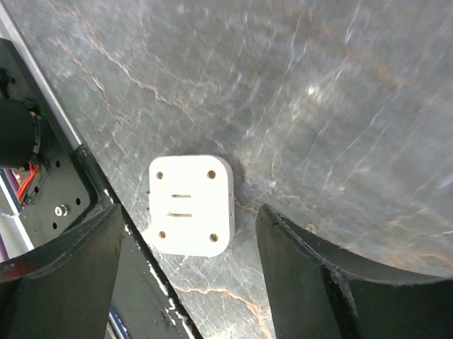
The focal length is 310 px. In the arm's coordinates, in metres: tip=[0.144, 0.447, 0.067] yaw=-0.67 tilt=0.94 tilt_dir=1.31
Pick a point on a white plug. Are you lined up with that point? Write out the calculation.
White plug: at (190, 179)
Spot straight below the gripper: (228, 198)
Offset right in the image: about -0.024 m
Offset up in the image: about 0.011 m
Image right, in the arm's axes = (cos(yaw), sin(yaw)) = (cos(-0.67), sin(-0.67)) = (0.784, -0.621)
Image up, in the arm's axes = (-sin(yaw), cos(yaw)) = (0.621, 0.784)
Move = offset right * image right + offset up * image up = -0.024 * (0.784, -0.621) + 0.011 * (0.621, 0.784) = (-0.012, 0.024) m
Goal = tip + move = (0.144, 0.447) + (-0.012, 0.024) = (0.132, 0.471) m
Distance to move = sqrt((-0.012)^2 + 0.024^2) = 0.027 m
Lined up (within 0.02 m)? 0.027 >= 0.02, so no
